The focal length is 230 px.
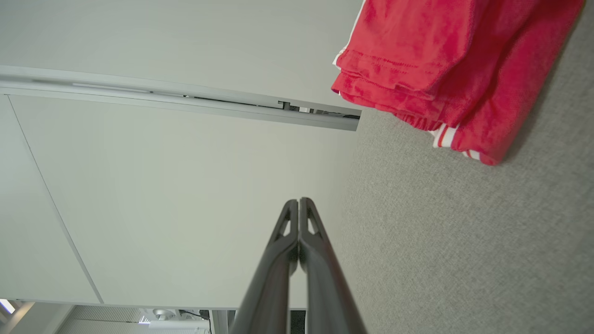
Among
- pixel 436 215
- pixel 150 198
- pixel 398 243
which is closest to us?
pixel 436 215

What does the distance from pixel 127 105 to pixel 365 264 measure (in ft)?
2.50

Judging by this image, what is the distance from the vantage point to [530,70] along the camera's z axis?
0.12m

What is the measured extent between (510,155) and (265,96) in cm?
62.0

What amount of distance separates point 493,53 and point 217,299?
1.20m

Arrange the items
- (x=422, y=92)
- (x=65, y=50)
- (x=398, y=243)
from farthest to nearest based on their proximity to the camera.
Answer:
(x=65, y=50)
(x=398, y=243)
(x=422, y=92)

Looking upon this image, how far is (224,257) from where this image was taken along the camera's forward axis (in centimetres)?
93.6

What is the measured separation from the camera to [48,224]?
2.726 feet

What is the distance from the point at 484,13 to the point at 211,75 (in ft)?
2.13

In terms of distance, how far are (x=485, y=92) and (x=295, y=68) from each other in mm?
574

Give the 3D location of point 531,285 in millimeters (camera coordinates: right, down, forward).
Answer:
(129, 55, 119)

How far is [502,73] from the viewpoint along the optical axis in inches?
5.03

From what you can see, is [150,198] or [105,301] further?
[105,301]

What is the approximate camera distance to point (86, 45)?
58.0cm

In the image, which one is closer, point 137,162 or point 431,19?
point 431,19

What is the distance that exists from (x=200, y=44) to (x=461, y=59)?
25.70 inches

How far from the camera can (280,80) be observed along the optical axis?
644 mm

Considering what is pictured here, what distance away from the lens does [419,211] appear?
0.21 meters

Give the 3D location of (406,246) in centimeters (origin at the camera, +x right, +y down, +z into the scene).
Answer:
(10.9, 6.0, 22.5)

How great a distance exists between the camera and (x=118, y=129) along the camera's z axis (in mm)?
688

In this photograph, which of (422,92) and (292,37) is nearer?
(422,92)

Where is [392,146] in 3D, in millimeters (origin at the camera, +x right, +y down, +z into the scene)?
(118, -48, 280)

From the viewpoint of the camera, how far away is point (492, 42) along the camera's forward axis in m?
0.13
